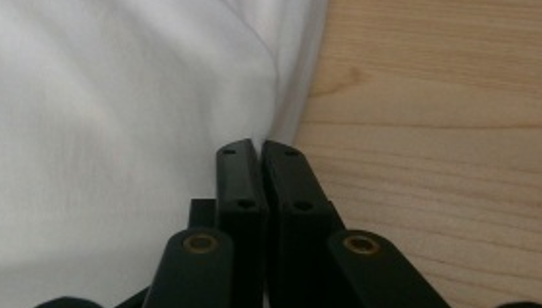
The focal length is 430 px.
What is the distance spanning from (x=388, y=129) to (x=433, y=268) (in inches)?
1.52

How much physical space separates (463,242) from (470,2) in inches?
3.14

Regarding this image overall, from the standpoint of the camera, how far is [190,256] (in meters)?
0.069

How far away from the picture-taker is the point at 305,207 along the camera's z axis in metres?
0.080

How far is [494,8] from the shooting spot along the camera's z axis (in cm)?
14.5

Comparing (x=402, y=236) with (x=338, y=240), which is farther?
(x=402, y=236)

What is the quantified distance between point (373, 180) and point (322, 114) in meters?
0.024

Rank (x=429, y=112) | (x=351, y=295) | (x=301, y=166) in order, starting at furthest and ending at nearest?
(x=429, y=112), (x=301, y=166), (x=351, y=295)

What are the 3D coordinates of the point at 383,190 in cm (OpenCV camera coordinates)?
(2.9, 1.0, 11.7)

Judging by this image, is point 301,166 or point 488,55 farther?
point 488,55

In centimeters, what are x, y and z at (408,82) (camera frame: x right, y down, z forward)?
(4.0, -2.1, 13.1)

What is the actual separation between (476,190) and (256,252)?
70mm

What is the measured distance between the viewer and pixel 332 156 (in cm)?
12.0

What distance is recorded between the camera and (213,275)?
0.210 ft

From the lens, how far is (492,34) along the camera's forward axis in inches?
5.52

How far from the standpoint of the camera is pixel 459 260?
110mm

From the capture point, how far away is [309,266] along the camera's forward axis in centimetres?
7.8
